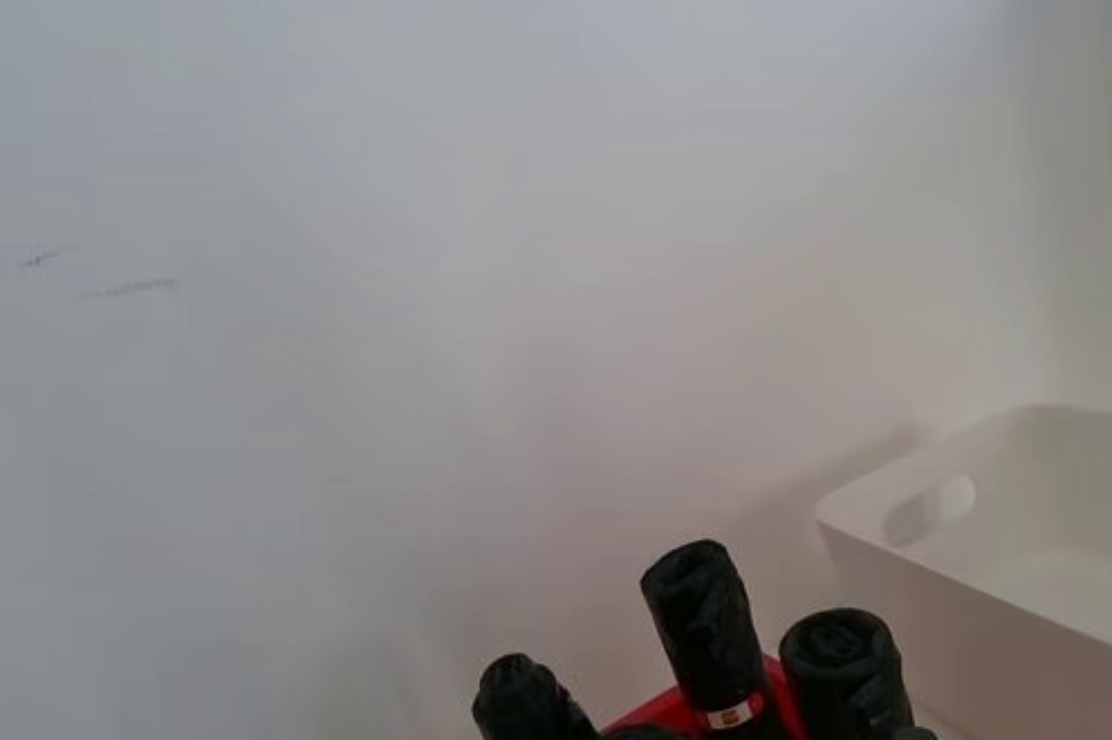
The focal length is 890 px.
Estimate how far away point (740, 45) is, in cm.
53.5
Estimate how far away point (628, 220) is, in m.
0.52
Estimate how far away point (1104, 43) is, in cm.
67.9
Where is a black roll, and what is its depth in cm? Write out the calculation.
Location: (696, 593)
Endpoints: (694, 708), (765, 680)
Span in pixels = sqrt((765 - 694)**2 + (708 - 680)**2) = 76 px
Physical span ~ 3.6 cm
Depth = focal length * physical span / span in pixels = 890 * 3.6 / 76 = 42.2 cm
